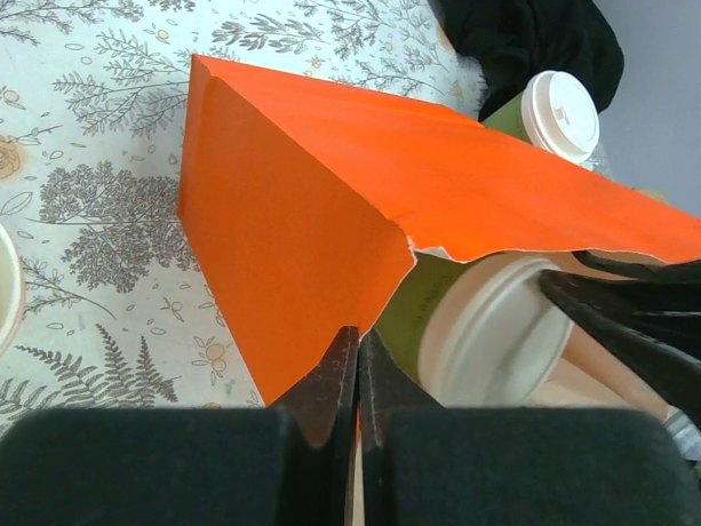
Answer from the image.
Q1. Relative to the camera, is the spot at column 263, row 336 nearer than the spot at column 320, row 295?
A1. No

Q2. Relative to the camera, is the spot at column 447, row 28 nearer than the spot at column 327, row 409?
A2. No

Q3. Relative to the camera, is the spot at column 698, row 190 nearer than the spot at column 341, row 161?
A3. No

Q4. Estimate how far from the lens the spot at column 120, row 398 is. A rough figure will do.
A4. 12 inches.

